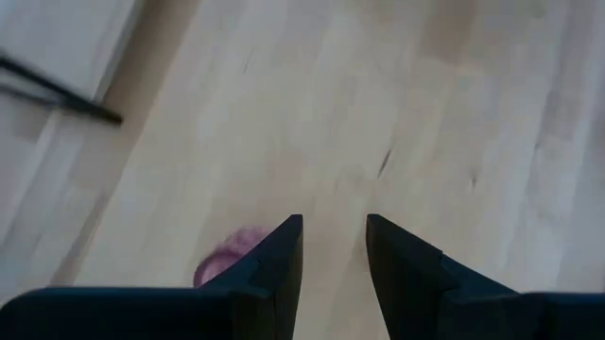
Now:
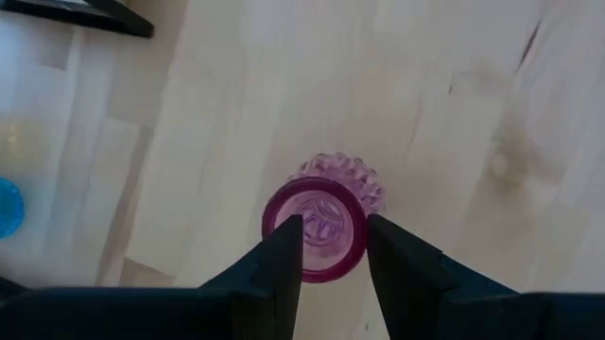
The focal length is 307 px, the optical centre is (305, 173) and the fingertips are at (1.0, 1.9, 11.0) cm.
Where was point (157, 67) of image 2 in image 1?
[121, 149]
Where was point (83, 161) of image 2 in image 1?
[37, 221]
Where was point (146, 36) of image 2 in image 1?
[114, 126]
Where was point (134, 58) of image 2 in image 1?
[101, 141]
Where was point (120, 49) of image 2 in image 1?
[89, 134]
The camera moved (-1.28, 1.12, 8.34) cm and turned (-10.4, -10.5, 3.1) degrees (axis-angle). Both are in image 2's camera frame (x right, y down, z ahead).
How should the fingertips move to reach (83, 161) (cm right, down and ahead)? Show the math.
In image 1: (37, 221)
Lens distortion: small
With the camera's turn undone = (37, 221) rotated by (10.4, 10.5, -3.1) degrees = (127, 173)
Parallax in x = 127 - 83 = 44 px
Pixels from centre = 127 - 305 = -178 px
Depth = (focal length × move right - pixels from centre × move ahead) / parallax = (307 × (-1.28) - (-178) × 8.34) / 44 = (-392.96 - (-1484.52)) / 44 = 1091.56 / 44 = 24.8 cm
Right of the camera ≈ -18.1 cm
Down from the camera ≈ -1.0 cm
Offset = (right, down, depth) - fingertips = (-18.1, -1.0, 24.8) - (1.0, 1.9, 11.0) = (-19.1, -2.9, 13.8) cm
Is that point where the fingertips would close? no
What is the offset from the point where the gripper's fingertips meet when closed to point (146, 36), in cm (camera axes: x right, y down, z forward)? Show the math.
In image 1: (114, 126)
Lens distortion: small
With the camera's turn undone = (114, 126) rotated by (10.4, 10.5, -3.1) degrees = (176, 82)
Parallax in y = 82 - 36 = 46 px
Pixels from centre = 82 - 173 = -91 px
Depth = (focal length × move down - pixels from centre × move ahead) / parallax = (307 × 1.12 - (-91) × 8.34) / 46 = (343.84 - (-758.94)) / 46 = 1102.78 / 46 = 24.0 cm
Right of the camera ≈ -12.6 cm
Down from the camera ≈ -10.8 cm
Offset = (right, down, depth) - fingertips = (-12.6, -10.8, 24.0) - (1.0, 1.9, 11.0) = (-13.6, -12.7, 13.0) cm
Is that point where the fingertips would close? no
